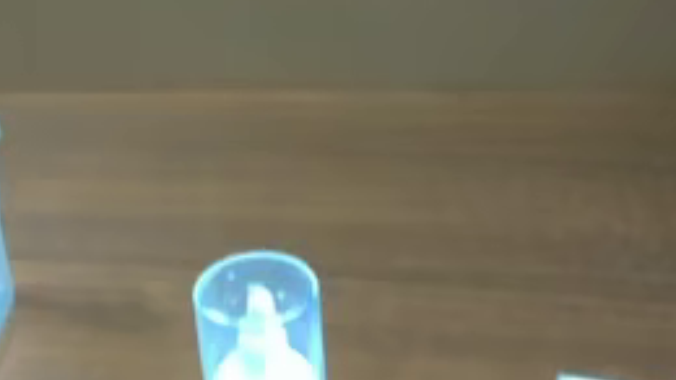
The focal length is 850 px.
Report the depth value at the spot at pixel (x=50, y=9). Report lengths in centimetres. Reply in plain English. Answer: Close to 61 cm.
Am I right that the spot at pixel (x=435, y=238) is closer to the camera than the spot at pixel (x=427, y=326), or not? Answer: No
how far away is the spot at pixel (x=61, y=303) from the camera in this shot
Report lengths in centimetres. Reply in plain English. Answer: Depth: 41 cm.
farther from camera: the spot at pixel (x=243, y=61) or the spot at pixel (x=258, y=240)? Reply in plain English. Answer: The spot at pixel (x=243, y=61), I'd say.
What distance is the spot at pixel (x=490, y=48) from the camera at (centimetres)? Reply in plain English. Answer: 59 cm or so.
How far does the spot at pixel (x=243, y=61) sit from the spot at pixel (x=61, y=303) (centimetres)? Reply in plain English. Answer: roughly 26 cm
